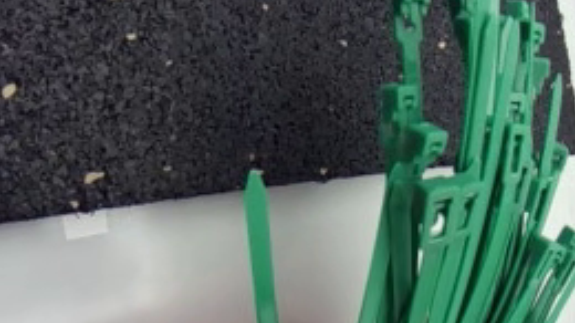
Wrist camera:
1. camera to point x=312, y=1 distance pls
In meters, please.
0.193 m.
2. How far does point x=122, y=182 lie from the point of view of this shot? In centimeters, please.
15.1 cm.
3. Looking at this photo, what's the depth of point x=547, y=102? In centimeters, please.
28.6 cm.
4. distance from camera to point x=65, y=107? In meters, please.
0.142 m.
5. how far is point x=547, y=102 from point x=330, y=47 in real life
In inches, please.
6.7 in.
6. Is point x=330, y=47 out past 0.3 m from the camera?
No.
